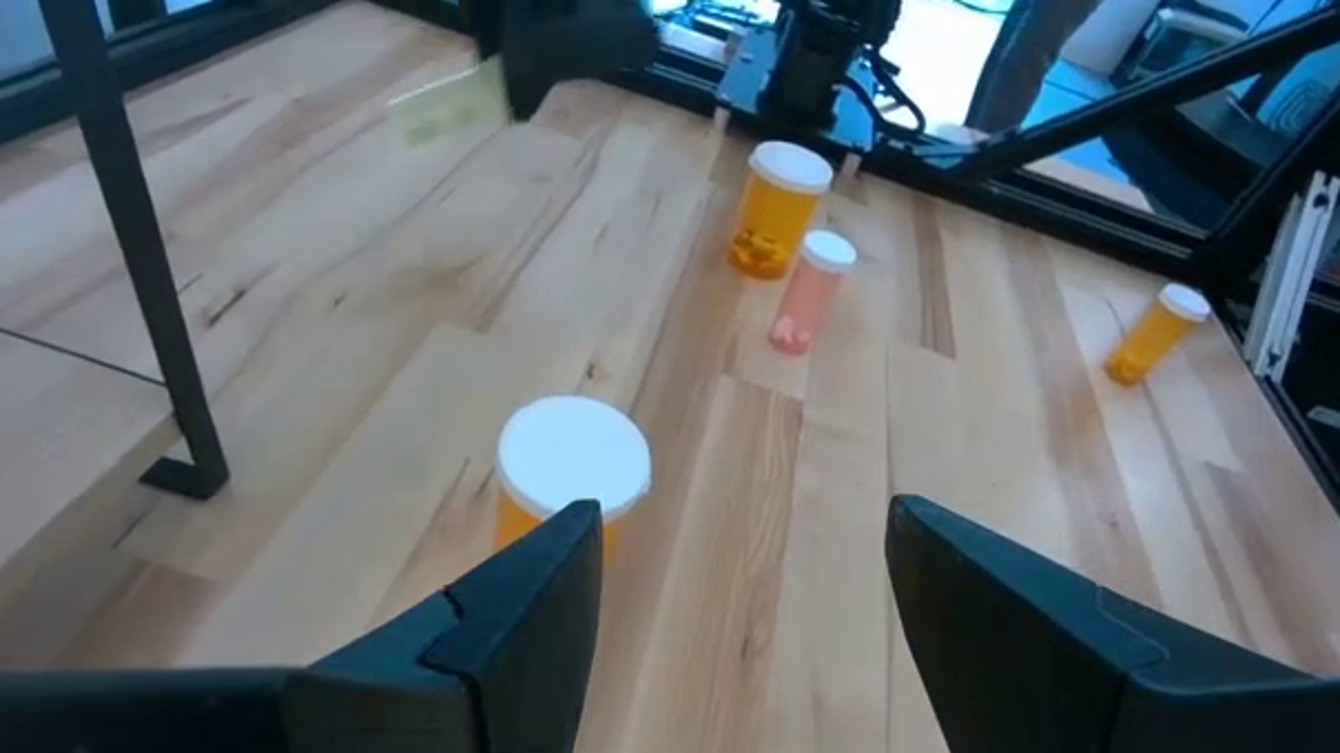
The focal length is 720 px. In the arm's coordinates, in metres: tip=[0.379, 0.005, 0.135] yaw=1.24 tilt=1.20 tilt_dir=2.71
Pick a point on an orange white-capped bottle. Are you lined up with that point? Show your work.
Orange white-capped bottle: pixel (565, 470)
Spot straight below the gripper: below the picture
Gap right in the picture ≈ -0.024 m
Gap up in the picture ≈ 0.071 m
Picture right, in the arm's axes = (cos(yaw), sin(yaw)) = (cos(1.24), sin(1.24)) = (0.325, 0.946)
Picture up, in the arm's axes = (-sin(yaw), cos(yaw)) = (-0.946, 0.325)
Move = gap right * picture right + gap up * picture up = -0.024 * (0.325, 0.946) + 0.071 * (-0.946, 0.325) = (-0.075, 0.000) m
New position = tip + move = (0.379, 0.005) + (-0.075, 0.000) = (0.304, 0.005) m
Length of the move = sqrt((-0.075)^2 + 0.000^2) = 0.075 m
Lined up (within 0.02 m)? 0.075 >= 0.02, so no
